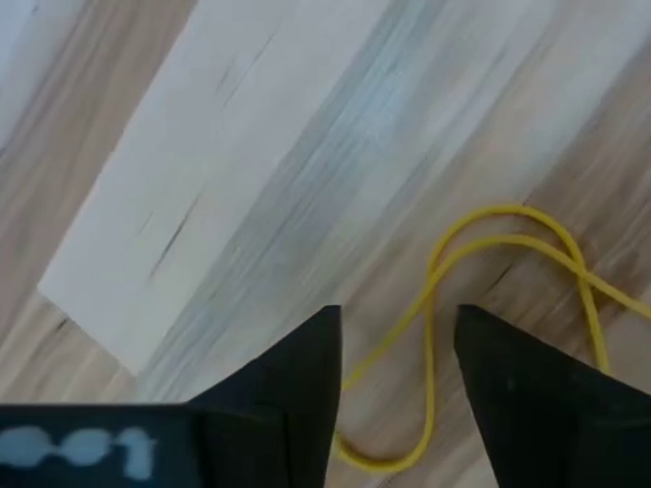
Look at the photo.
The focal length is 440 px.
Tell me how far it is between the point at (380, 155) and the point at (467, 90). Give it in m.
That's roughly 0.024 m.
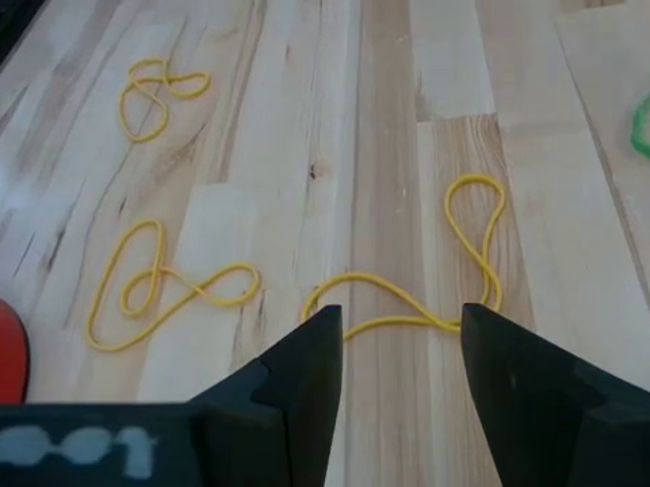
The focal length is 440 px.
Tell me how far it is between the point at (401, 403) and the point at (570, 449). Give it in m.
That's roughly 0.117 m.
